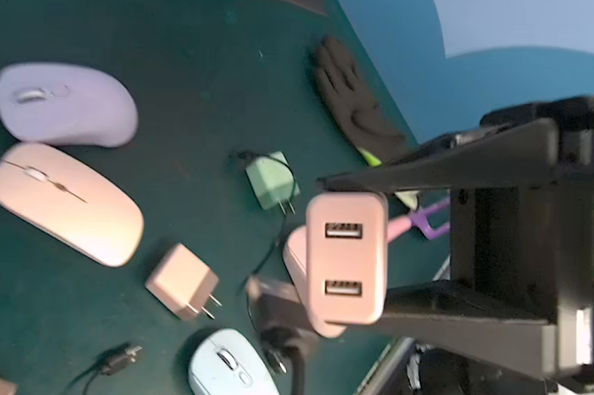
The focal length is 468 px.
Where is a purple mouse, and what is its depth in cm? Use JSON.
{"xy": [67, 104], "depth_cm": 35.4}
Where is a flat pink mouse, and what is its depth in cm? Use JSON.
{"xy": [67, 202], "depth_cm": 33.8}
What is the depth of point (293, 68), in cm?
58.3
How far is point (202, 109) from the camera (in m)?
0.471
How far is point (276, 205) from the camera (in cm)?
49.3
